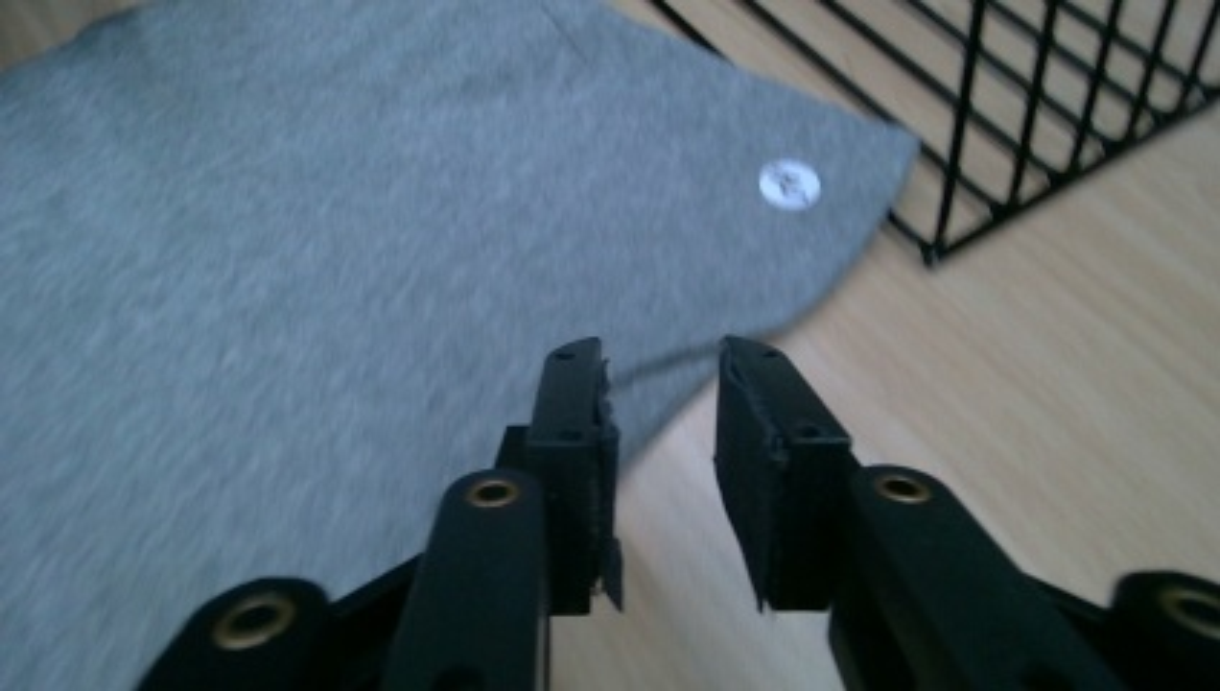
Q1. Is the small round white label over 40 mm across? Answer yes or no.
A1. no

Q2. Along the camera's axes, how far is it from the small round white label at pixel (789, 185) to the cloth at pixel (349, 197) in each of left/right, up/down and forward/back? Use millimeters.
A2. 131 to the left, 7 down, 16 back

